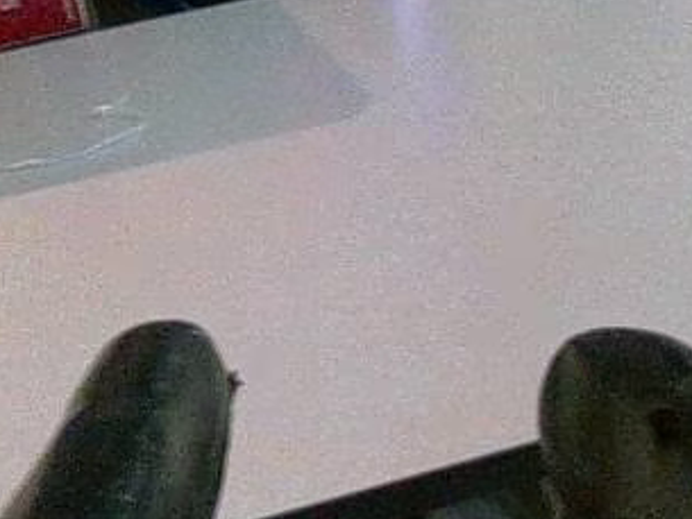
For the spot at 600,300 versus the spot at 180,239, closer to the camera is the spot at 600,300.
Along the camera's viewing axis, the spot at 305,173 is 48.4 centimetres out.
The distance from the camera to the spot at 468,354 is 32.8 centimetres.
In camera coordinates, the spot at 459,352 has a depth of 33.0 centimetres.
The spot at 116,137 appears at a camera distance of 57.9 centimetres.
